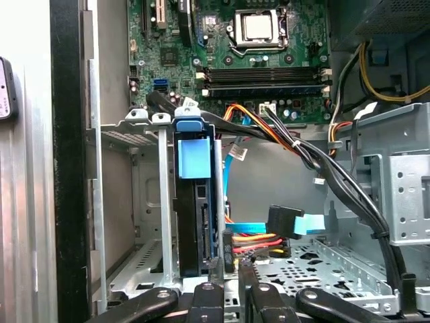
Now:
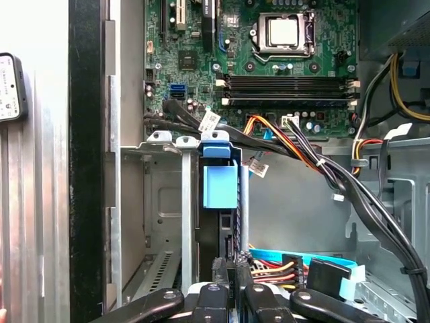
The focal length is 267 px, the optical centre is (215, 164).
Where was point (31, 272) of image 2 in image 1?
[24, 267]
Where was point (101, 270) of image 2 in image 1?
[85, 236]
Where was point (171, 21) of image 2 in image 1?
[152, 20]
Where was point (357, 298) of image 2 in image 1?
[335, 269]
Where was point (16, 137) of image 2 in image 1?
[7, 136]
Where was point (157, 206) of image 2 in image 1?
[145, 196]
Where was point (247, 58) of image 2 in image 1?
[225, 53]
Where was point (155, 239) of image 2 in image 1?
[144, 228]
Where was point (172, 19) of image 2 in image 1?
[153, 19]
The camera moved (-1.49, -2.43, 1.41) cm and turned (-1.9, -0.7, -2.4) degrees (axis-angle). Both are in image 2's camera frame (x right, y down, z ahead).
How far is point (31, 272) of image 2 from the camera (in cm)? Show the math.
Same point in image 1: (24, 267)
Lens distortion: small
Corrected for the turn = (24, 267) rotated by (1.9, 0.7, 2.4) degrees = (27, 248)
Shift in y = 248 − 272 = -24 px
Pixels from centre = 248 − 164 = 84 px
Depth = (focal length × move down − pixels from centre × move ahead) ÷ shift = (267 × (-2.43) − 84 × 1.41) ÷ (-24) = (-648.81 − 118.44) ÷ (-24) = -767.25 ÷ (-24) = 32.0 cm
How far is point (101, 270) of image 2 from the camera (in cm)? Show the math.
Same point in image 1: (85, 236)
Lens distortion: small
Corrected for the turn = (85, 236) rotated by (1.9, 0.7, 2.4) degrees = (87, 221)
Shift in y = 221 − 270 = -49 px
Pixels from centre = 221 − 164 = 57 px
Depth = (focal length × move down − pixels from centre × move ahead) ÷ shift = (267 × (-2.43) − 57 × 1.41) ÷ (-49) = (-648.81 − 80.37) ÷ (-49) = -729.18 ÷ (-49) = 14.9 cm
